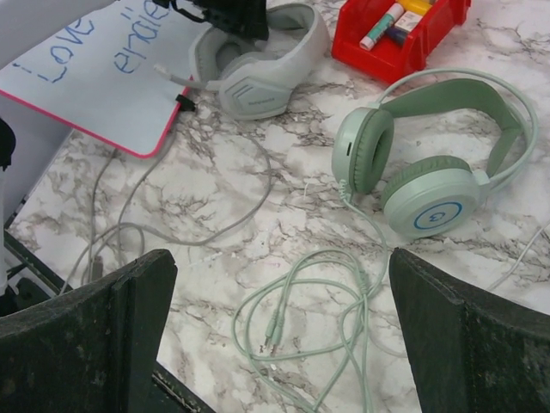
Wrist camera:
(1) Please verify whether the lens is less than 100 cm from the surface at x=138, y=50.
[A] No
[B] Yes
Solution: B
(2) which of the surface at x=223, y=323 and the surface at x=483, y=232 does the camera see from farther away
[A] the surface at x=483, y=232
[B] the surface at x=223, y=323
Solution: B
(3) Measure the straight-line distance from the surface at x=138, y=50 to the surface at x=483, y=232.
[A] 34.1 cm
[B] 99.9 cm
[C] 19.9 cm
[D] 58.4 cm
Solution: D
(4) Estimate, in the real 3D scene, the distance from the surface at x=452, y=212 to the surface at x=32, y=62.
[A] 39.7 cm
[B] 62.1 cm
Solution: B
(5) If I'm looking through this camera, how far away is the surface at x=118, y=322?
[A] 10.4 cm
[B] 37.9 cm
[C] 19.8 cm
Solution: A
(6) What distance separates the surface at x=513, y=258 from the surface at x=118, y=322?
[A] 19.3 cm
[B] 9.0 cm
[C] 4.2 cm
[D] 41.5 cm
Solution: D
